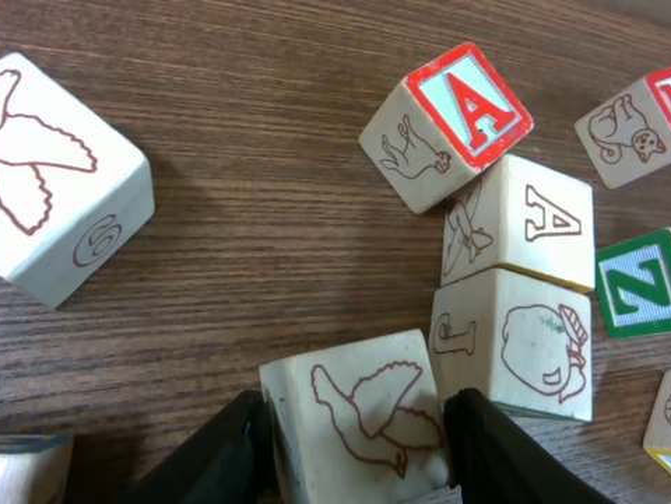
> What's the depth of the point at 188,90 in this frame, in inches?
Roughly 5.0 in from the viewpoint.
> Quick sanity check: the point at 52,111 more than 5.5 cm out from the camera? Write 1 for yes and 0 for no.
1
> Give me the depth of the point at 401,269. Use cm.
About 13.2 cm from the camera.
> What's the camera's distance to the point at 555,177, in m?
Maybe 0.121 m.
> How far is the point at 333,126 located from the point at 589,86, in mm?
I get 121 mm.
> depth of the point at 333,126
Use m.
Estimated at 0.139 m.
